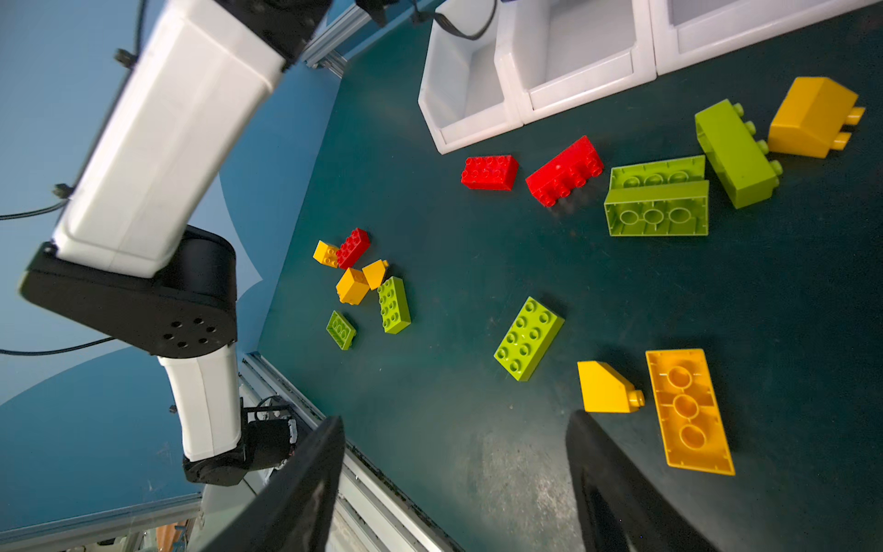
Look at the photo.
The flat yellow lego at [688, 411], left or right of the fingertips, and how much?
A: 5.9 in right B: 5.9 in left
A
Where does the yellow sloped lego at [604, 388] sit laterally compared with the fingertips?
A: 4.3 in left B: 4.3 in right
B
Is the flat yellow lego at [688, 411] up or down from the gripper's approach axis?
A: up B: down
B
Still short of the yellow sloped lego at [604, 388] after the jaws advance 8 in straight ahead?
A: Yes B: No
B
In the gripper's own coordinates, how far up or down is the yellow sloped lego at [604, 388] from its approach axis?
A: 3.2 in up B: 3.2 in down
B
